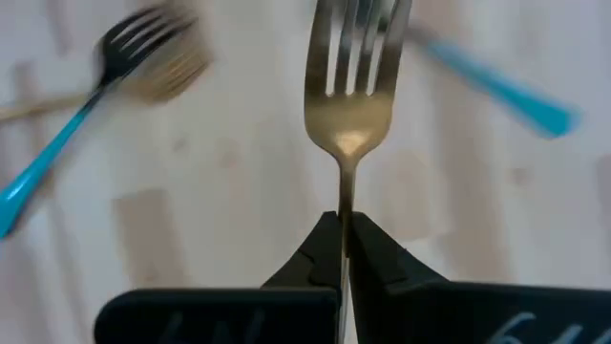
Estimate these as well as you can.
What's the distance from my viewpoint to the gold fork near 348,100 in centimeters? roughly 10.6 cm
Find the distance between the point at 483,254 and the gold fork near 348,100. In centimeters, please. roughly 17.0 cm
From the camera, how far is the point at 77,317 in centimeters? roughly 21.3 cm
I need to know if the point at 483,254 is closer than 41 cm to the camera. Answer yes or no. yes
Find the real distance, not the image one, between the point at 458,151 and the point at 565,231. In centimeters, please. roughly 9.3 cm
